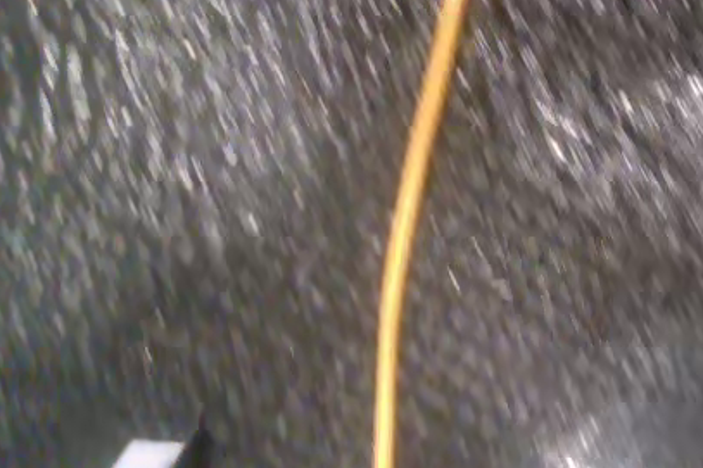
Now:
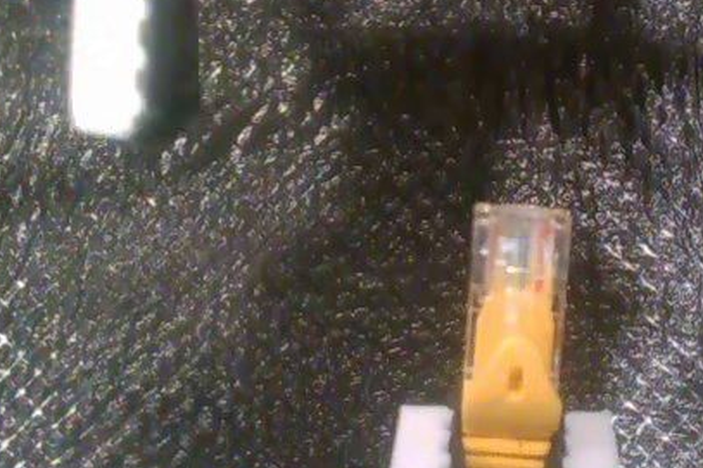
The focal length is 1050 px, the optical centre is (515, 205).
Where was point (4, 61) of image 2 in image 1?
out of view
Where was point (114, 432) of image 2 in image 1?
out of view
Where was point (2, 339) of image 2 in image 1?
out of view
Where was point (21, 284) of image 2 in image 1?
out of view
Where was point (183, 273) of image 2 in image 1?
out of view
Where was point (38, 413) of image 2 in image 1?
out of view
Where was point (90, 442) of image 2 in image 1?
out of view
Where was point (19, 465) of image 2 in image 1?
out of view
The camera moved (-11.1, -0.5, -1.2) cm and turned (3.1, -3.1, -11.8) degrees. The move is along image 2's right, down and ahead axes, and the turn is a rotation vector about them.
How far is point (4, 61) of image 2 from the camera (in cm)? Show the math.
Same point in image 1: out of view, so can't triangulate
Estimated depth ≈ 37.9 cm
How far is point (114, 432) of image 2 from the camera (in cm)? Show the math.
Same point in image 1: out of view, so can't triangulate
Estimated depth ≈ 36.9 cm
